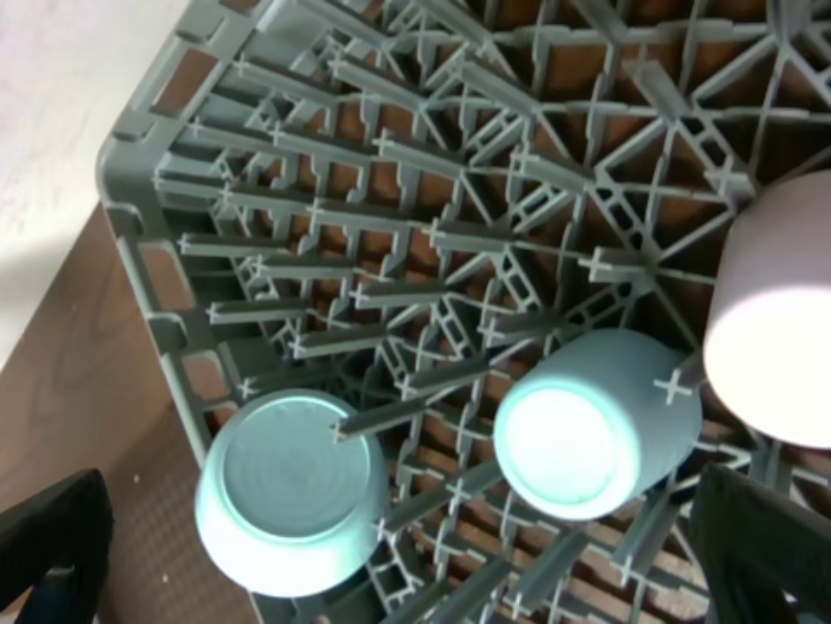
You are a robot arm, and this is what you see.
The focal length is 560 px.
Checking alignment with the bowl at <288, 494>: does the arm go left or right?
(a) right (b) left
(b) left
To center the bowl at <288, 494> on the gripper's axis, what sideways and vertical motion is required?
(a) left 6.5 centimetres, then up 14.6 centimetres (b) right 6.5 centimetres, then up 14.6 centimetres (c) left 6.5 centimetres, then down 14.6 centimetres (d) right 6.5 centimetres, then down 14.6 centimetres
(c) left 6.5 centimetres, then down 14.6 centimetres
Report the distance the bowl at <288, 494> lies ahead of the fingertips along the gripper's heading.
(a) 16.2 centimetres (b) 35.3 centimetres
(a) 16.2 centimetres
